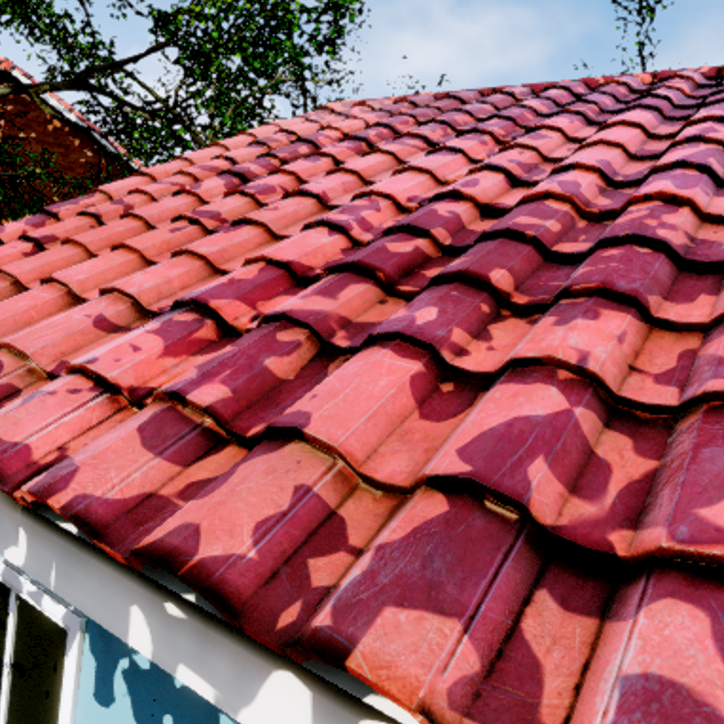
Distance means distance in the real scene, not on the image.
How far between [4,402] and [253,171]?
3.08 meters

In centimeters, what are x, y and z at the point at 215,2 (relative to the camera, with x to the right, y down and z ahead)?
(-239, -578, 964)

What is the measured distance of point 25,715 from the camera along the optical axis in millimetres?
2960

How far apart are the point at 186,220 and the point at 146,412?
7.23 ft

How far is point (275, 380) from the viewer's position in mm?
2063

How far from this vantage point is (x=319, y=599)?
1.29m

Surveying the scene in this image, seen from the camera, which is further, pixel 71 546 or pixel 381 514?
pixel 71 546

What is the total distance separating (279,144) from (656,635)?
18.0ft

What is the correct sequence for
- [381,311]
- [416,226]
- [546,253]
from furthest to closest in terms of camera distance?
[416,226] → [546,253] → [381,311]

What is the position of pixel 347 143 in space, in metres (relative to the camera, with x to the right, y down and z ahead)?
(-0.13, -1.82, 5.03)

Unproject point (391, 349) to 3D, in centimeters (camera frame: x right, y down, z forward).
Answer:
(9, -4, 199)

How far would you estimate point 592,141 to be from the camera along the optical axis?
3730 millimetres

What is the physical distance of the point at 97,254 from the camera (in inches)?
145

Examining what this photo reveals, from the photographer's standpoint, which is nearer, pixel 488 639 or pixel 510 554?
pixel 488 639

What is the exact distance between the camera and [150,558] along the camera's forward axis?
1.32 metres

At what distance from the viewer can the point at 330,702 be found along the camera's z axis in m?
1.18

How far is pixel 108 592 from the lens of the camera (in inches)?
61.4

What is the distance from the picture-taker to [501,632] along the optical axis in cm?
117

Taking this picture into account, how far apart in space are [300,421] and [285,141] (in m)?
4.79

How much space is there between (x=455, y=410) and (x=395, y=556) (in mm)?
645

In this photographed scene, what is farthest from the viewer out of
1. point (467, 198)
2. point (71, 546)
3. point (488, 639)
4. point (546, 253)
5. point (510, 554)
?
point (467, 198)

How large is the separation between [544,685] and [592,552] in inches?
12.7

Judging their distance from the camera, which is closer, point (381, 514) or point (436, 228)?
point (381, 514)
